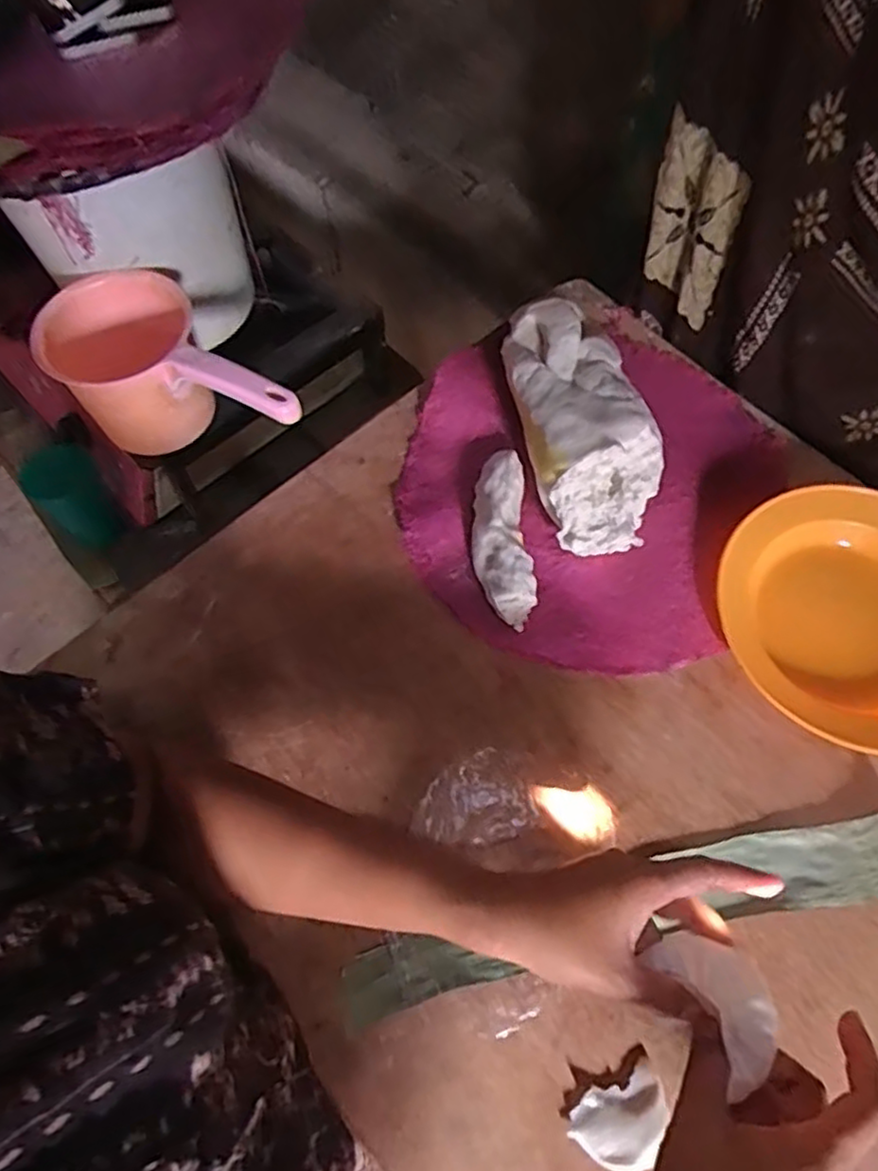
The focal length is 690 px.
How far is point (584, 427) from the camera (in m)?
0.55
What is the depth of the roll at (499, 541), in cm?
57.7
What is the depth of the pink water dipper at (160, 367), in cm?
64.5
